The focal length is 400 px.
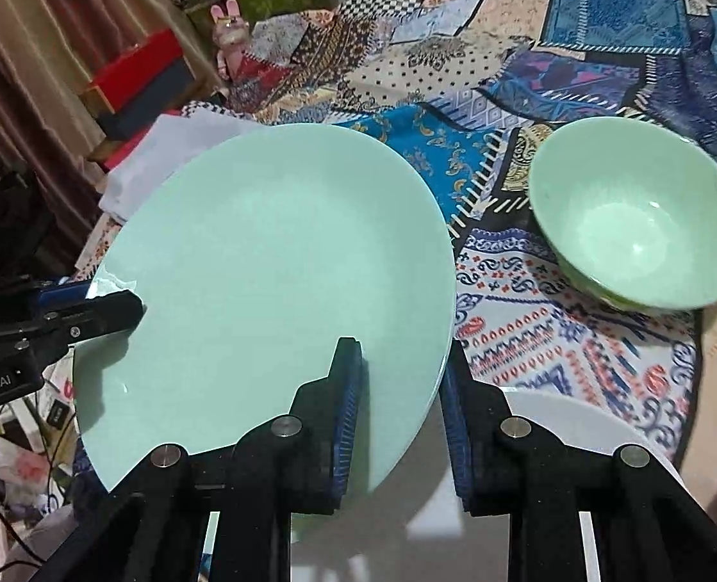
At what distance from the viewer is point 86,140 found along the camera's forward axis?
1206 millimetres

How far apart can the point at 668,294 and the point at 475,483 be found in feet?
0.644

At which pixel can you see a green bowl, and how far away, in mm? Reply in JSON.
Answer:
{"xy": [639, 218], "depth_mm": 214}

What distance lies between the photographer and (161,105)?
86.6 centimetres

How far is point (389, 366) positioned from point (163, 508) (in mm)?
80

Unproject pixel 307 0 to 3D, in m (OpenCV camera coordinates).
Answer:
(-0.241, -1.180, 1.299)

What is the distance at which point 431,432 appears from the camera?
17.7cm

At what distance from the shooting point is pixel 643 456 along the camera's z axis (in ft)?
0.196

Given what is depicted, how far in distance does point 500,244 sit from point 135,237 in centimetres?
22.1

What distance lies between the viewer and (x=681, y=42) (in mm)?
343

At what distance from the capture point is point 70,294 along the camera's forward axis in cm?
16.8

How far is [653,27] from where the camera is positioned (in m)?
0.379

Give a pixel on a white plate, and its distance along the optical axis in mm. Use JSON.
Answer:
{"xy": [585, 424], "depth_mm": 146}

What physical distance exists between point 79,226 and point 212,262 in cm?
167.2

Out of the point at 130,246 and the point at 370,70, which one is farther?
the point at 370,70

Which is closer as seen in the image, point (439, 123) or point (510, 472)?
point (510, 472)

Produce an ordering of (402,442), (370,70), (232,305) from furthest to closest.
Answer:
1. (370,70)
2. (232,305)
3. (402,442)

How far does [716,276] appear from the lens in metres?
0.145

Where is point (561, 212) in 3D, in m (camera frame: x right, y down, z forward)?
(0.125, -0.047, 0.218)
